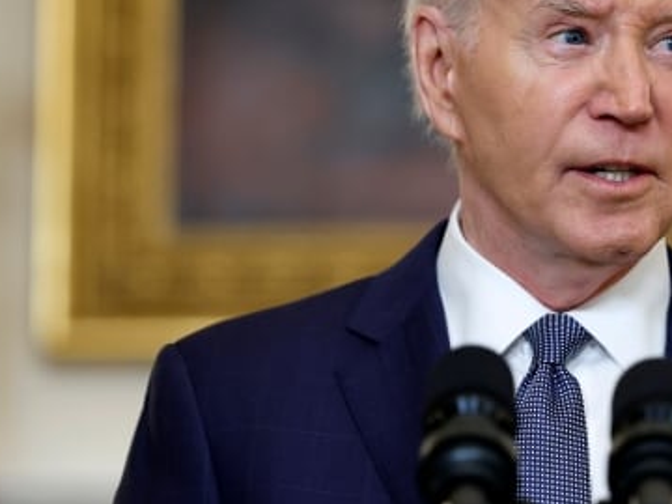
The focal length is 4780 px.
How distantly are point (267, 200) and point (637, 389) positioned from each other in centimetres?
795

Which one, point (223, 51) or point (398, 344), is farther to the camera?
point (223, 51)

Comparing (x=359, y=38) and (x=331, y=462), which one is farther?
(x=359, y=38)

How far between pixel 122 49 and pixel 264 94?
37 cm

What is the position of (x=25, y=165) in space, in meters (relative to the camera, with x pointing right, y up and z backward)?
(-0.78, 0.22, -11.97)

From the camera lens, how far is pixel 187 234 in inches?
465

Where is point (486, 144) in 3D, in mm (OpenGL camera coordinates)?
(176, 126, -5589)

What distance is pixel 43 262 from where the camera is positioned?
463 inches

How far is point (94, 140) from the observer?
11777 mm

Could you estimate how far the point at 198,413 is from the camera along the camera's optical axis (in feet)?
18.2

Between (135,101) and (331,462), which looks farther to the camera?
(135,101)

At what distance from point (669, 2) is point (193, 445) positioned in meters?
0.75

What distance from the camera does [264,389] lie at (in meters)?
5.60

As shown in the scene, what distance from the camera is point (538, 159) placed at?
5.42 m

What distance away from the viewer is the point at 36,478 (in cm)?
1146

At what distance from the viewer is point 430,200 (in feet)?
38.8

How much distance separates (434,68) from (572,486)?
0.74 m

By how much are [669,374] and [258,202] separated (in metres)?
7.94

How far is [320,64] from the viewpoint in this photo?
11.9 meters

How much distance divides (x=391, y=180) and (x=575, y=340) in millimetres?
6344

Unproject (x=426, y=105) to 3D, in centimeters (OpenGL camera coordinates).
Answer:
(11, 18, -591)
